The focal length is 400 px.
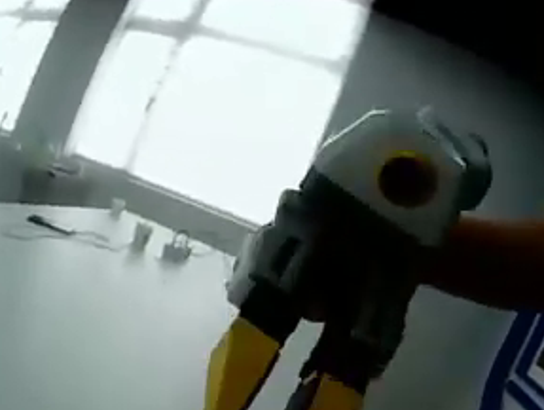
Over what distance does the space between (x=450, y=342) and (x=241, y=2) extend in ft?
9.183

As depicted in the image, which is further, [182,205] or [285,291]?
[182,205]

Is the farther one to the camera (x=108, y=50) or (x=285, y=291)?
(x=108, y=50)

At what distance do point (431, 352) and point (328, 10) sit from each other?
2.442 m

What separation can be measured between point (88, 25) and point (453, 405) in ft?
13.227

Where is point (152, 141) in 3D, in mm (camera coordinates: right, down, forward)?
(-844, -481, 2794)

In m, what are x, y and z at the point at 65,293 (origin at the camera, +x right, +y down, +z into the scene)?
(-0.425, 0.167, 0.733)

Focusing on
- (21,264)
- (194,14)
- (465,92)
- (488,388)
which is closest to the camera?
(21,264)

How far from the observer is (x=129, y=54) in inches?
113.93

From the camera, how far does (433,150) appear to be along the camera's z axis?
6.81 inches

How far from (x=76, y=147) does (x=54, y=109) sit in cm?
41.2

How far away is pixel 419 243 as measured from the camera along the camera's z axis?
0.190 metres

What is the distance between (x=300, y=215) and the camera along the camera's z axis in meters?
0.199

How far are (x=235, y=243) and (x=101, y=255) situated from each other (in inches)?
58.51

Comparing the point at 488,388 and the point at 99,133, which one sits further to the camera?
the point at 99,133

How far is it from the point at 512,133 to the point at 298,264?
274.2 centimetres

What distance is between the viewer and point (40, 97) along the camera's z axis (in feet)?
9.587

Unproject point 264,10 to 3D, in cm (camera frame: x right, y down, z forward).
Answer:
(-2.9, -146.1, 274.6)

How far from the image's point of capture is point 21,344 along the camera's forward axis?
0.476m

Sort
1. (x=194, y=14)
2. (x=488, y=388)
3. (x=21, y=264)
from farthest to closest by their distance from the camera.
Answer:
(x=194, y=14), (x=488, y=388), (x=21, y=264)

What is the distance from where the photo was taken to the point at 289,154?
103.41 inches

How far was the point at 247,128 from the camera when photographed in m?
2.687

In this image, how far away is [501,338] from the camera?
224.7cm
